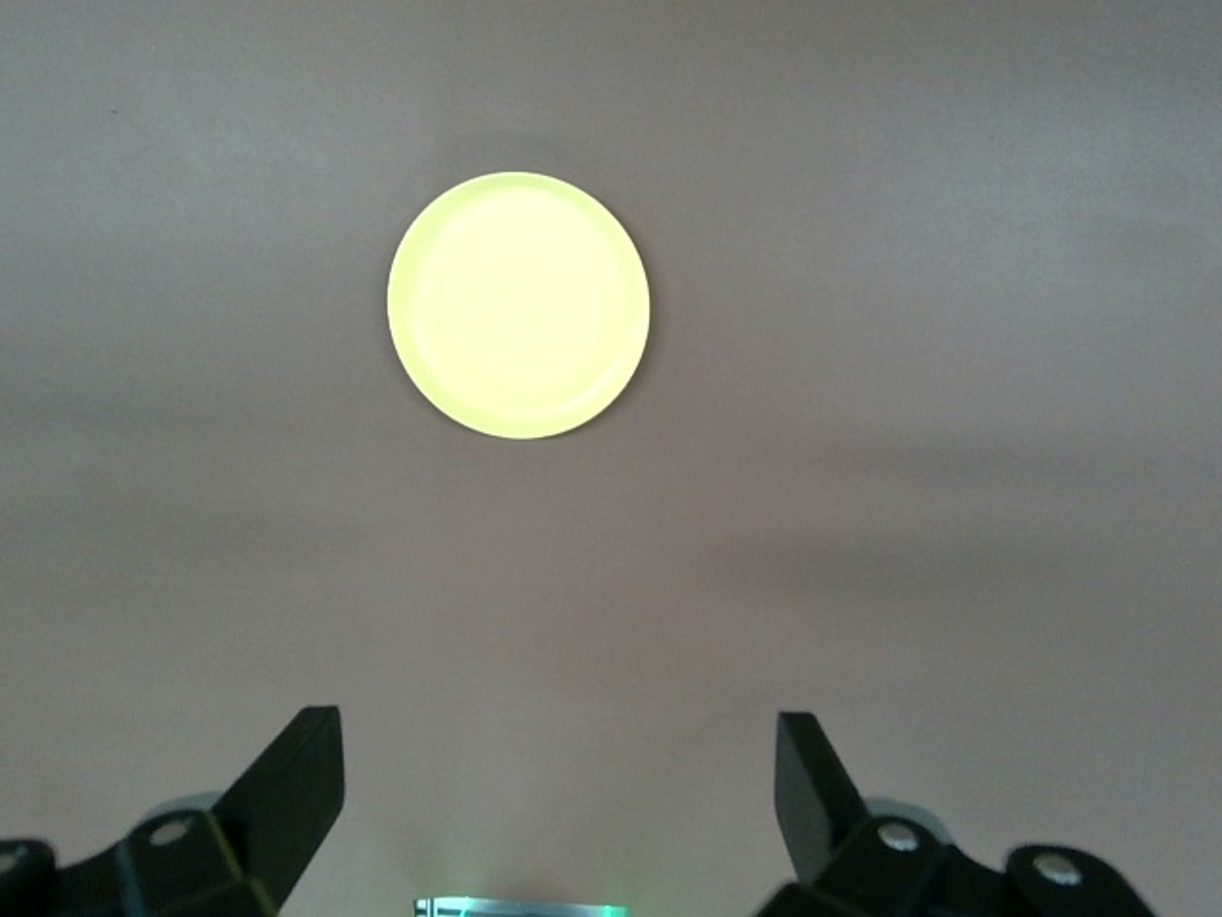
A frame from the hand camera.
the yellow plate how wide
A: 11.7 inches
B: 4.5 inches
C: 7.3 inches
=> C
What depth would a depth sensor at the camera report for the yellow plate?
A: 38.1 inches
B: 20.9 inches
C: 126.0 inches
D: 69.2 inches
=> B
